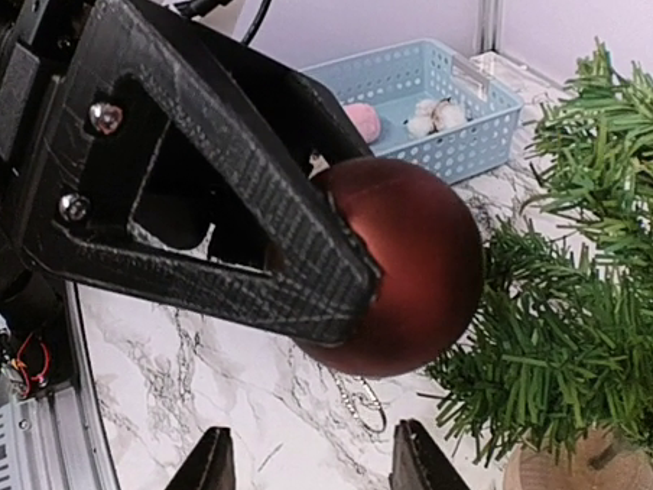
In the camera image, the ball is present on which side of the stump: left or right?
left
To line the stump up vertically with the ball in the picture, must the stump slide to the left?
yes
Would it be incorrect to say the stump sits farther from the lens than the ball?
no
